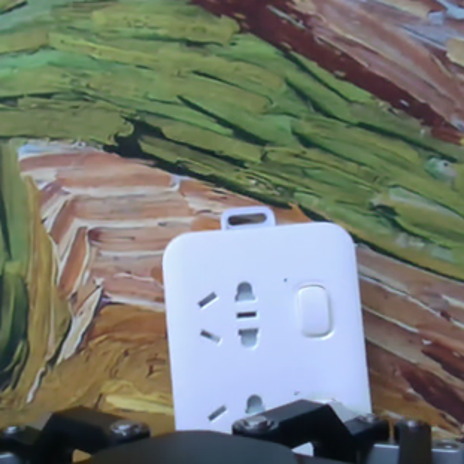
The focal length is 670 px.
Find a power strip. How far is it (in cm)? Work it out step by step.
Location: (263, 297)
Endpoints: (167, 326), (360, 307)
Apparent size = √((360 − 167)² + (326 − 307)²) = 194 px
Physical size ≈ 7.1 cm
Depth = focal length × physical size ÷ apparent size = 670 × 7.1 ÷ 194 = 24.5 cm
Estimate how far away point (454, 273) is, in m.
0.278
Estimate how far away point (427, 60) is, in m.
0.279
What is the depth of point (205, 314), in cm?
24.3
